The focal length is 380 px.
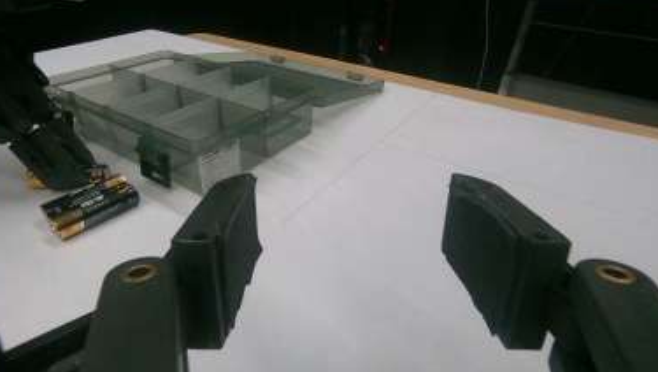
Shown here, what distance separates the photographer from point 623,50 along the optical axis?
1446 mm

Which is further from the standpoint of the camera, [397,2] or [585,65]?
[397,2]

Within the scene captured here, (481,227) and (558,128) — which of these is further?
(558,128)

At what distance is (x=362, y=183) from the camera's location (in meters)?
0.28

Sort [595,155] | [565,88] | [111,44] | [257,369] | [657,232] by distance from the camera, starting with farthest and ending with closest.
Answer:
1. [565,88]
2. [111,44]
3. [595,155]
4. [657,232]
5. [257,369]

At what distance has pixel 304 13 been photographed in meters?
1.52

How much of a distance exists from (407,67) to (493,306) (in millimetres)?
1912

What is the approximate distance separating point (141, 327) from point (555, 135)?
38.6cm

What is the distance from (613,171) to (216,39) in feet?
1.96

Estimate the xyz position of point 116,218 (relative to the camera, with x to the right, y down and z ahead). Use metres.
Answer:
(-0.129, 0.020, 0.228)

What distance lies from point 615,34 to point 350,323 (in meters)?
1.76

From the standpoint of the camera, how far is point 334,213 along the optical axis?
9.57 inches

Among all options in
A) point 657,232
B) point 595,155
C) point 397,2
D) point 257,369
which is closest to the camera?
point 257,369

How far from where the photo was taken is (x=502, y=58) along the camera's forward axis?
156.1cm

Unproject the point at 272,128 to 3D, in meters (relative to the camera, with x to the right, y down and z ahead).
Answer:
(-0.042, -0.042, 0.283)

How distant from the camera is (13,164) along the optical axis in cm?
27.4

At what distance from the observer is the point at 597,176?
29.8cm

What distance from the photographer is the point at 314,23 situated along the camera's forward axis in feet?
5.18

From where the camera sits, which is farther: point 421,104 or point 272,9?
point 272,9

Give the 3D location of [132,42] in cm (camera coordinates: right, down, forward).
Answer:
(-29.9, -21.7, 57.3)

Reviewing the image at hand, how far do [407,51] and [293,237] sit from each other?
71.15 inches

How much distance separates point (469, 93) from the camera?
483mm
